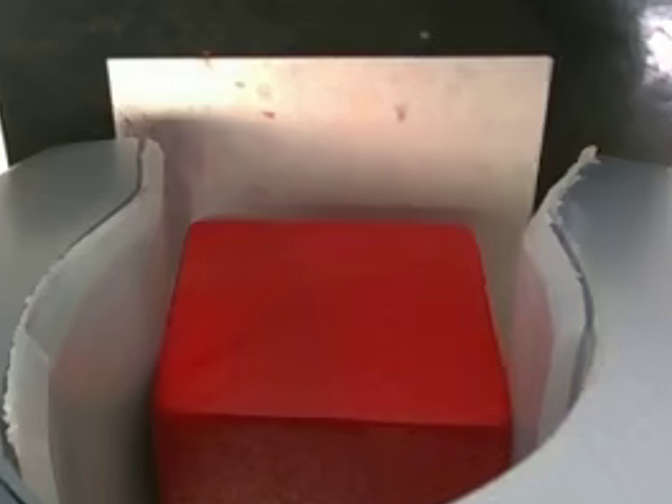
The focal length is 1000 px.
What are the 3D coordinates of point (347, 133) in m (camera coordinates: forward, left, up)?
(0.146, -0.001, 0.017)

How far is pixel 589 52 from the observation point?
0.453ft

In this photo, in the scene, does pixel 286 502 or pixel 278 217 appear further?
pixel 278 217

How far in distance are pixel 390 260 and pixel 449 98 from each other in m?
0.025

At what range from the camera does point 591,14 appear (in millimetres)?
135

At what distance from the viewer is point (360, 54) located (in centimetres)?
13.9

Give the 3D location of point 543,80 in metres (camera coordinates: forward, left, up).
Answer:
(0.140, -0.027, 0.023)

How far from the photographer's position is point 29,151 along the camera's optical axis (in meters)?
0.149

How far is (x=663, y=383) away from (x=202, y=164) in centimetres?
8.7

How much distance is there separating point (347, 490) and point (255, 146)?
0.055m

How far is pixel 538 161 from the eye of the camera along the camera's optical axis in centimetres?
14.7

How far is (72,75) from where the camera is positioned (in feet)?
0.464

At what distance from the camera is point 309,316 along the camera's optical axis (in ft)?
0.412

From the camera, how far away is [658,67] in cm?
13.9

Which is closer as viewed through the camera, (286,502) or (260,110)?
(286,502)

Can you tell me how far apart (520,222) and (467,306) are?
30 millimetres

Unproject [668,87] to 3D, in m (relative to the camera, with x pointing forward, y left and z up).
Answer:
(0.141, -0.043, 0.022)

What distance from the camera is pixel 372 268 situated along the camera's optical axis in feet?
0.440

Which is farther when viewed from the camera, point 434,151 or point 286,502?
point 434,151

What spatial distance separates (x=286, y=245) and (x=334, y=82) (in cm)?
2.4
